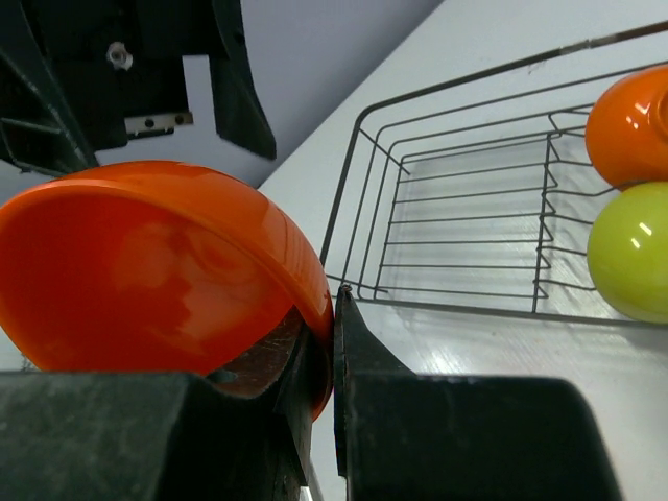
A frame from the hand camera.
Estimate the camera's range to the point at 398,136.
0.627 m.
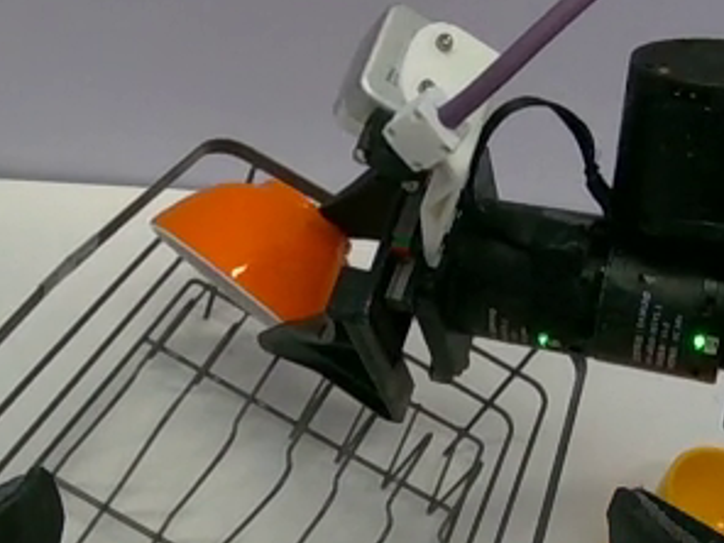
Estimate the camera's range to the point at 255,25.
0.606 m.
